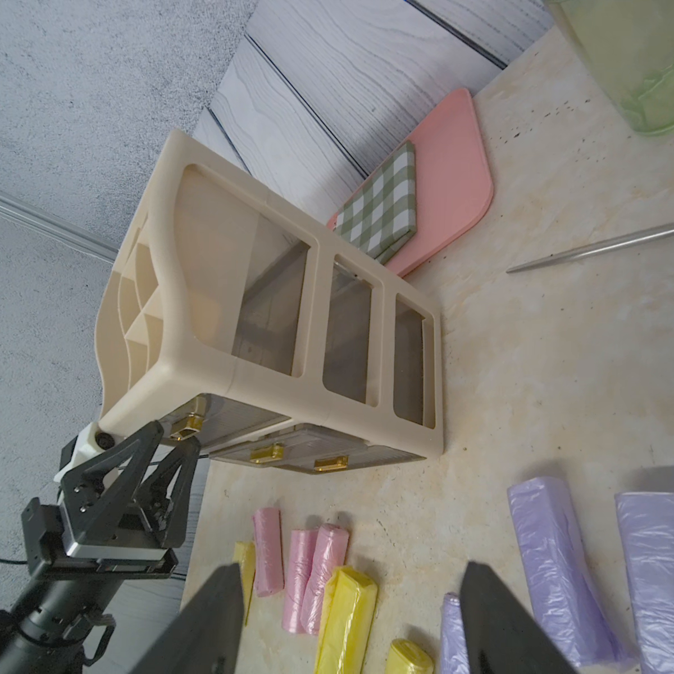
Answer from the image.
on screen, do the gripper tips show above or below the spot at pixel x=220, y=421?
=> The gripper tips appear below the spot at pixel x=220, y=421 in the image.
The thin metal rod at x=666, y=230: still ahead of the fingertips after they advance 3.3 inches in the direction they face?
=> Yes
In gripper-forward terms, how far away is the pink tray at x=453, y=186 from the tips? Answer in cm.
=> 41.7 centimeters forward.
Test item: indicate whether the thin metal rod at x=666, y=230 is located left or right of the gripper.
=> The answer is right.
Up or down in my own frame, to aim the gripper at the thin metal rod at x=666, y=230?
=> It's up.
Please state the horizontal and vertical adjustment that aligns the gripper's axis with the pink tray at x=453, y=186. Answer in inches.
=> It's 4.4 inches to the right and 2.2 inches up in the gripper's frame.
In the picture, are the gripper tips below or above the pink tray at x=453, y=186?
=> The gripper tips appear below the pink tray at x=453, y=186 in the picture.
